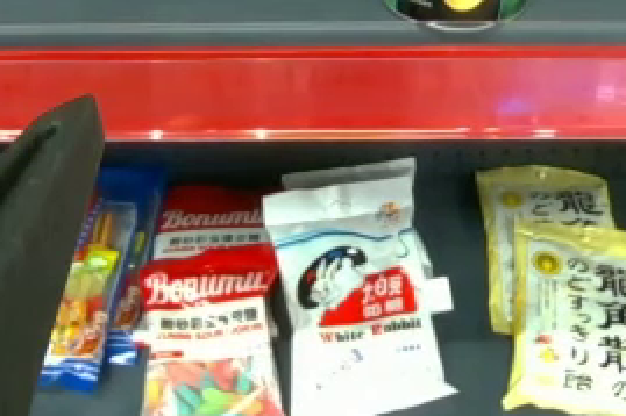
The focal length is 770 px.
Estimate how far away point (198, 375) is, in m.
0.657
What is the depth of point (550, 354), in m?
0.662
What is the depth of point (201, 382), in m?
0.654
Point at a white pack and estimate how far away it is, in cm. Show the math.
Location: (368, 366)
Edges: (327, 188), (375, 415)
Apparent size = √((375 - 327)² + (415 - 188)²) = 232 px
Actual size ≈ 21.0 cm
Depth = focal length × actual size / apparent size = 770 × 21.0 / 232 = 69.7 cm
